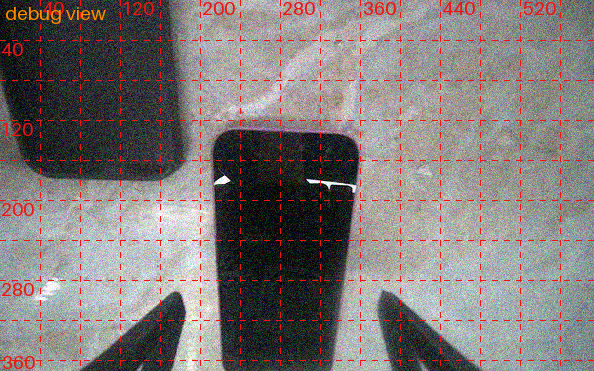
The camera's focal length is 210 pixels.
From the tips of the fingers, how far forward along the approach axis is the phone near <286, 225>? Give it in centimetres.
2.7 centimetres.
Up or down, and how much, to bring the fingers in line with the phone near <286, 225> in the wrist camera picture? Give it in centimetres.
Up: 2.1 centimetres.
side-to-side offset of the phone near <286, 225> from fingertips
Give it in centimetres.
Right: 0.4 centimetres.
